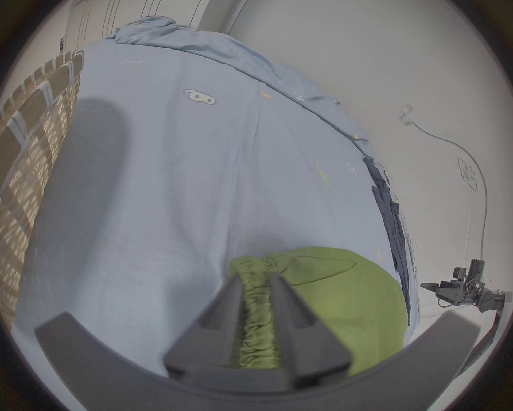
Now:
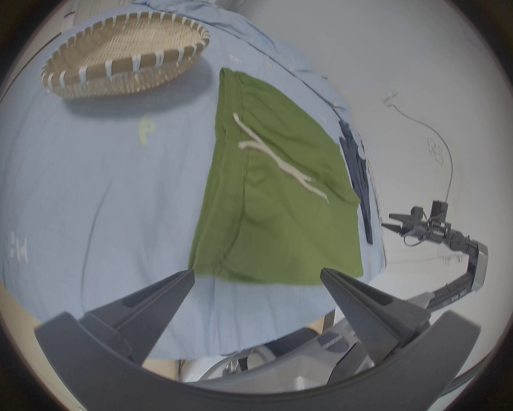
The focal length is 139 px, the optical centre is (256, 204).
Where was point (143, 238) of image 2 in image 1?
out of view
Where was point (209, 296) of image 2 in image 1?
out of view
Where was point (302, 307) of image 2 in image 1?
out of view
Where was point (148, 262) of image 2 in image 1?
out of view
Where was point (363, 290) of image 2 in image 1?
on the gripper
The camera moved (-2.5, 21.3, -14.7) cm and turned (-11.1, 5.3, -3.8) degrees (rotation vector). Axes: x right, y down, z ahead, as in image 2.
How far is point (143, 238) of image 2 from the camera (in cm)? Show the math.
Same point in image 1: out of view, so can't triangulate
Estimated depth ≈ 11.3 cm
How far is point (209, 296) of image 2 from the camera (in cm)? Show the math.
Same point in image 1: out of view, so can't triangulate
Estimated depth ≈ 13.4 cm
